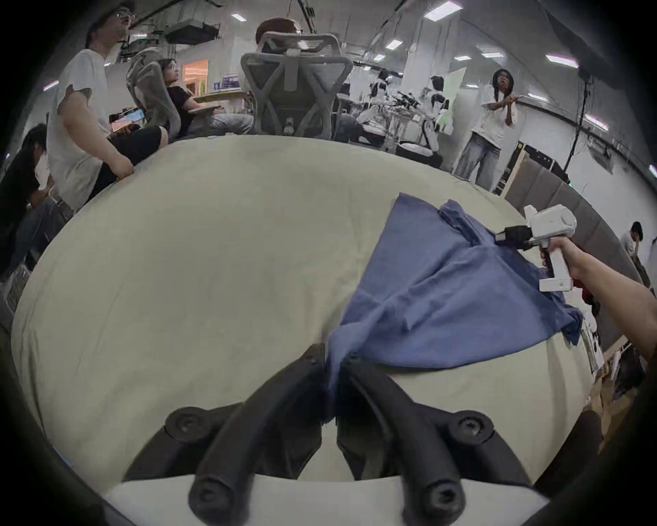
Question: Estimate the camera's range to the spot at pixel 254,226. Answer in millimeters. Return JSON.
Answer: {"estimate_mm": 280}

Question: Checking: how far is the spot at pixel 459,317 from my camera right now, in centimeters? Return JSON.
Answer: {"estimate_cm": 19.2}

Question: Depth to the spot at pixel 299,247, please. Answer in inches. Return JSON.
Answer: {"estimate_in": 10.4}

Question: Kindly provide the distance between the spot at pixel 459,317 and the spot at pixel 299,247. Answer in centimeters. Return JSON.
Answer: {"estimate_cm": 22.4}

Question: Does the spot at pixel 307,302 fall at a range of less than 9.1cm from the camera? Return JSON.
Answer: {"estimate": false}

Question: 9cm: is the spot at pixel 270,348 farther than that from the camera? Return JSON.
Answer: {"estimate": true}

